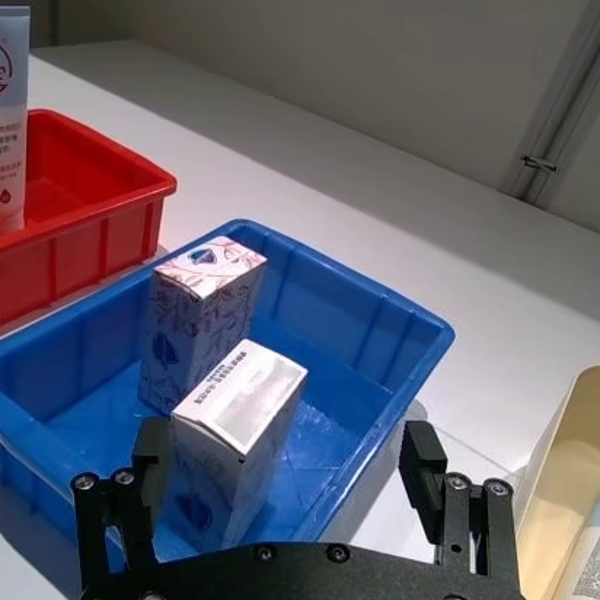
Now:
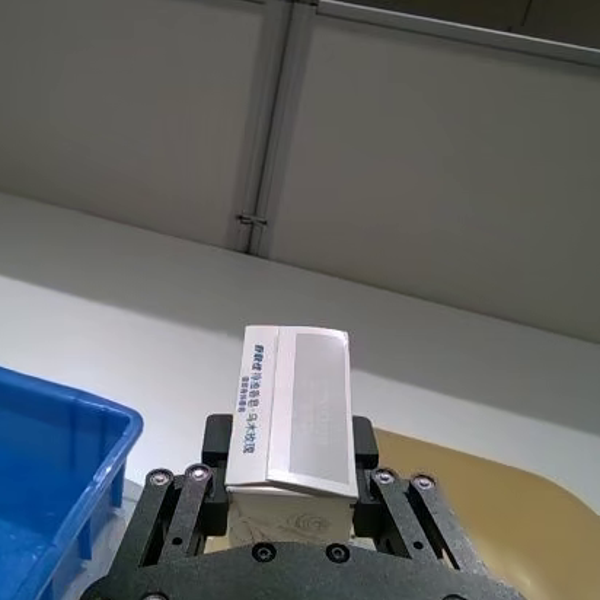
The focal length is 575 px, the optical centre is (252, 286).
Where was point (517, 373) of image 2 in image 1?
out of view
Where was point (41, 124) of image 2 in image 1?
[332, 30]
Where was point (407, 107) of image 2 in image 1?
out of view
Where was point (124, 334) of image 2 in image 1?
[395, 252]
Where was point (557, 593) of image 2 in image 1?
out of view
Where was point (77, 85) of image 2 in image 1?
out of view
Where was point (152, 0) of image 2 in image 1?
out of view
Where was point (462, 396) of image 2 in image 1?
out of view
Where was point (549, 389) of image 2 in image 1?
out of view
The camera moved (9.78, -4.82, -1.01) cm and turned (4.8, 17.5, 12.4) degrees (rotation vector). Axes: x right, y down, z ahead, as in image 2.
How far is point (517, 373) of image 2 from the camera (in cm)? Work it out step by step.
In image 1: out of view, so can't triangulate
Estimated depth ~ 66.8 cm
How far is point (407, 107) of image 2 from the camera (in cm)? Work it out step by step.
In image 1: out of view, so can't triangulate
Estimated depth ~ 70.2 cm
